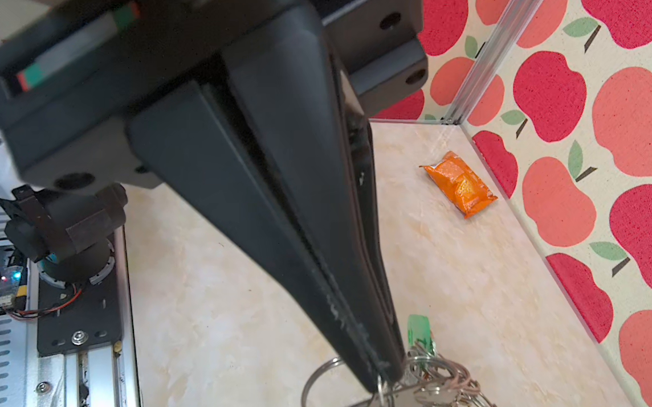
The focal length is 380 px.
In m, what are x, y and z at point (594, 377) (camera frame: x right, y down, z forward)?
(0.464, 0.283, 0.574)

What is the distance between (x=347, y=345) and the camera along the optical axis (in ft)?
0.304

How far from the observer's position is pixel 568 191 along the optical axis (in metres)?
0.702

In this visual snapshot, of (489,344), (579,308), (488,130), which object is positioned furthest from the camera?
(488,130)

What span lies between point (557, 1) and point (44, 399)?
0.956 metres

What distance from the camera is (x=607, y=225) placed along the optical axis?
63.2 cm

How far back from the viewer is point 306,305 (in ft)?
0.303

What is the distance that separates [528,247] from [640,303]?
0.700 feet

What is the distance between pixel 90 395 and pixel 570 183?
0.803 metres

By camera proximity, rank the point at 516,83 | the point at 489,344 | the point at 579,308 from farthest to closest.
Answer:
1. the point at 516,83
2. the point at 579,308
3. the point at 489,344

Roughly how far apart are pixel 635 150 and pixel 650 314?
0.880 ft

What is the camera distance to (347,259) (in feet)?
0.290

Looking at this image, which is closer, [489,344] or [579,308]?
[489,344]

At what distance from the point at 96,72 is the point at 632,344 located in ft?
2.710

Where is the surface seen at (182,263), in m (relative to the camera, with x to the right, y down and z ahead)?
(-0.179, 0.076, 0.531)

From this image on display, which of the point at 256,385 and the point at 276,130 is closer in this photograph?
the point at 276,130

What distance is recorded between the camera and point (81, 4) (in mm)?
93

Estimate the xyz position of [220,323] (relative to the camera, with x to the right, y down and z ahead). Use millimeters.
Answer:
(-125, 142, 494)

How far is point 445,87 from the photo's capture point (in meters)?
0.910

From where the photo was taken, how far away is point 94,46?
0.301ft

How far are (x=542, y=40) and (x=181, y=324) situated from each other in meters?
0.800

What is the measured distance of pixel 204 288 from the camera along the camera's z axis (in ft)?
1.697
